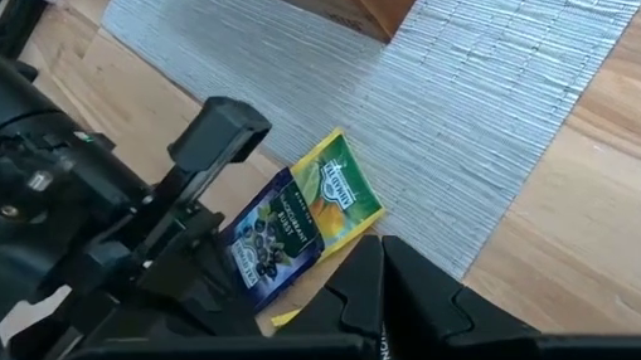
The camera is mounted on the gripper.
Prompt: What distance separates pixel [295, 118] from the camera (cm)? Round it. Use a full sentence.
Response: The estimated depth of pixel [295, 118] from the camera is 28 cm.

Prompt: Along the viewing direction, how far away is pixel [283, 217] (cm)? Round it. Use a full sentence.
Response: Looking through the camera, pixel [283, 217] is about 25 cm away.

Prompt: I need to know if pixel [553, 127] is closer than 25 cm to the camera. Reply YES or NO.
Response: YES

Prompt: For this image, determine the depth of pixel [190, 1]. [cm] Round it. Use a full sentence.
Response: From the viewpoint of this photo, pixel [190, 1] is 38 cm away.

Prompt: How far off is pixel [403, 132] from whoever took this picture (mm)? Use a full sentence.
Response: Pixel [403, 132] appears at a camera distance of 227 mm.

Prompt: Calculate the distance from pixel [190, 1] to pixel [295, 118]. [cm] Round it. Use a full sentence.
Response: The real-world distance between pixel [190, 1] and pixel [295, 118] is approximately 19 cm.

